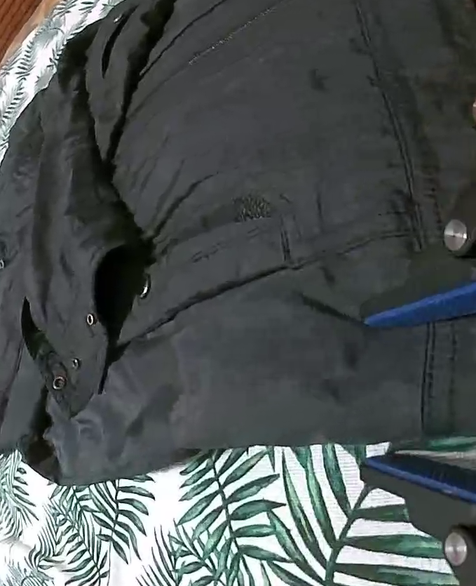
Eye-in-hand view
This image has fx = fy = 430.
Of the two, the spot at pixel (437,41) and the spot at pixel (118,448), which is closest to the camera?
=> The spot at pixel (437,41)
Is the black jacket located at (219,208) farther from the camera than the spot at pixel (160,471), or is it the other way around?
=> The spot at pixel (160,471)
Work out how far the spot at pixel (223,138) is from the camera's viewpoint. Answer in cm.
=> 20.2 cm
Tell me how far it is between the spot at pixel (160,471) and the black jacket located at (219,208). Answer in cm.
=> 14.5 cm
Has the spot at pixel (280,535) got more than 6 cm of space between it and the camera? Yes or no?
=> Yes
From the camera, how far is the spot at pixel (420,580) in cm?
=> 10.1 cm
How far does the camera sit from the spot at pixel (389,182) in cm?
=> 13.3 cm
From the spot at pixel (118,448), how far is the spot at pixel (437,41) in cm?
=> 25.9 cm
